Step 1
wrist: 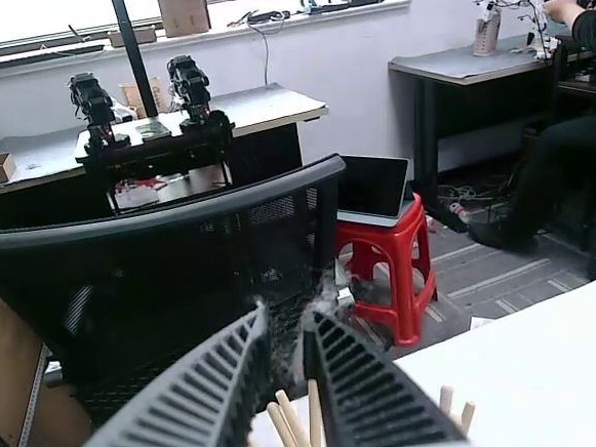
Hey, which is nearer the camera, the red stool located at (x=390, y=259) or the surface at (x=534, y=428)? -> surface at (x=534, y=428)
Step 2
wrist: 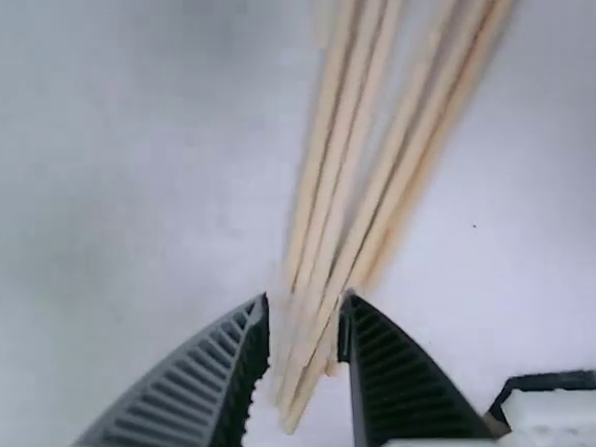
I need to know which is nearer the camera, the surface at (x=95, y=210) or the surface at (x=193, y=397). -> surface at (x=193, y=397)
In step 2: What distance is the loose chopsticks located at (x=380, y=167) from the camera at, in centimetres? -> 16
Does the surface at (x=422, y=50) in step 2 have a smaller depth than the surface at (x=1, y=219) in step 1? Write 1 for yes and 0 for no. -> 1
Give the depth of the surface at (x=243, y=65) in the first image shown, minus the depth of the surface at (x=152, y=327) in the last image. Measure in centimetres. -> 169
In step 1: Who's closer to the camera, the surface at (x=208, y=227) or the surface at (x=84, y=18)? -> surface at (x=208, y=227)
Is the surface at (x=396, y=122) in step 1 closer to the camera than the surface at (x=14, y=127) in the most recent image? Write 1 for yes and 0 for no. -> 0
